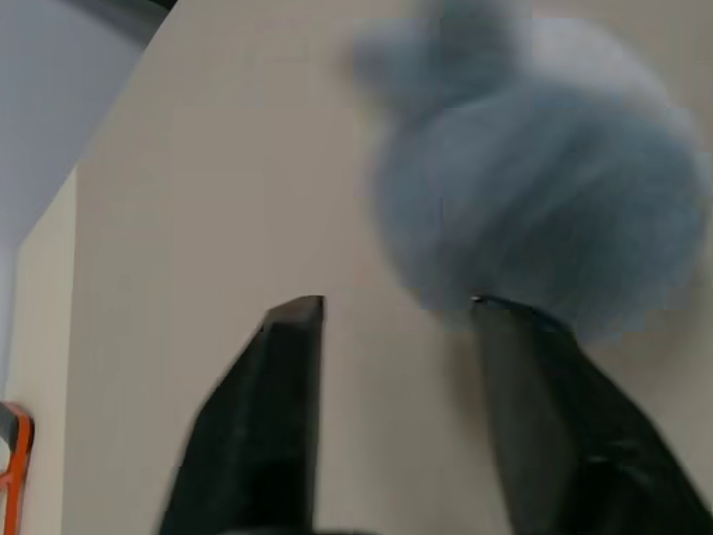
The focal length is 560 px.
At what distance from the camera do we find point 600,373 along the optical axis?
78 mm

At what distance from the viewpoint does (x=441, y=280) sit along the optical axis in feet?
0.370

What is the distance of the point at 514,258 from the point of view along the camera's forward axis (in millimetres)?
107

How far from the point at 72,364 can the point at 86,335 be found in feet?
0.115

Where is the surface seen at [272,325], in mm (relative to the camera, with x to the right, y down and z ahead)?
(-13, 9, 83)

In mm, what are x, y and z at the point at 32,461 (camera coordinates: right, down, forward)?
(-329, 198, 555)

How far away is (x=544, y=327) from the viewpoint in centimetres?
8.3

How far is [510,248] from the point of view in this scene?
10.7cm

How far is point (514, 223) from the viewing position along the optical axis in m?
0.107

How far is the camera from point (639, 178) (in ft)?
0.357

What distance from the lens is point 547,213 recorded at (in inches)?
4.17

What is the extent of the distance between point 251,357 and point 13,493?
62.3cm

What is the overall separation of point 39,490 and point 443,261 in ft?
1.840

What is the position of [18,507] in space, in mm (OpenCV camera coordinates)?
(-346, 247, 559)

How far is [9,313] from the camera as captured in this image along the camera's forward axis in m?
0.713

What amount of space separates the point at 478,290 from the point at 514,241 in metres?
0.012
